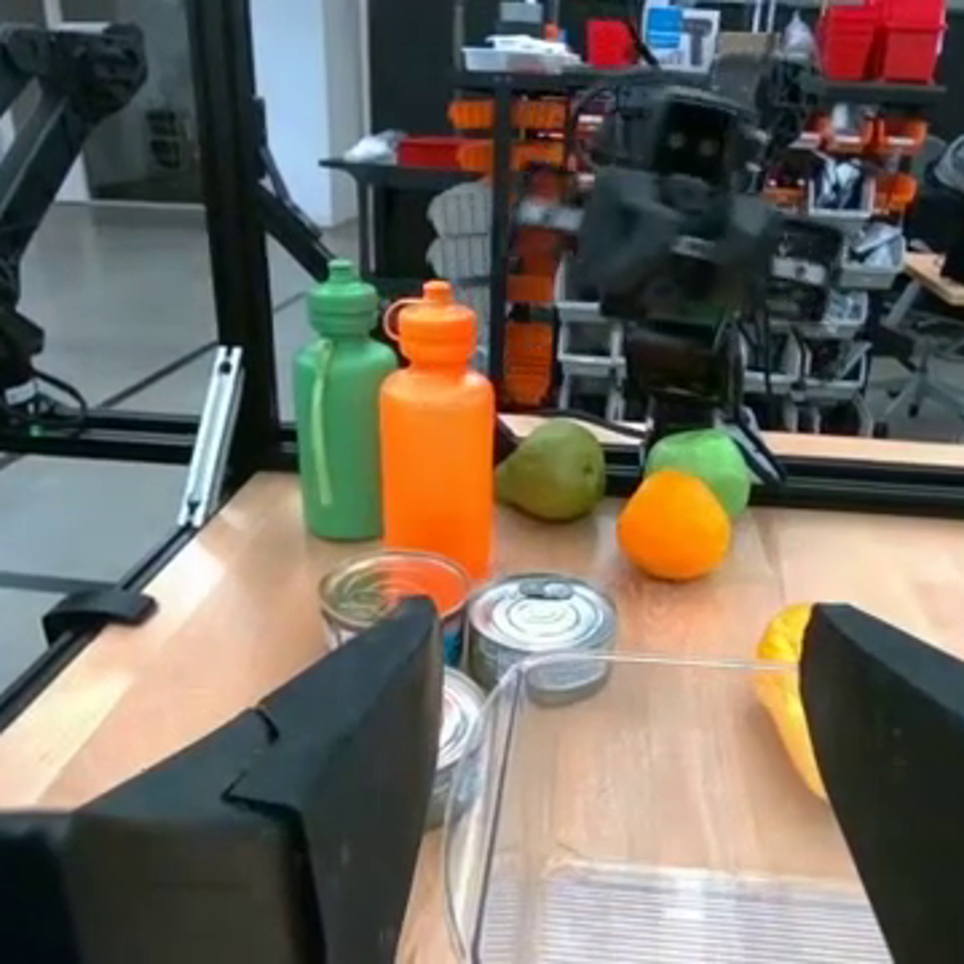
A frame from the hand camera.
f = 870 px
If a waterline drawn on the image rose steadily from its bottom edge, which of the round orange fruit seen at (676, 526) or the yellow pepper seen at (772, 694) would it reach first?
The yellow pepper
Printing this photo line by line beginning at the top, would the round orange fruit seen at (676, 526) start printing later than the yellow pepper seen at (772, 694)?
No
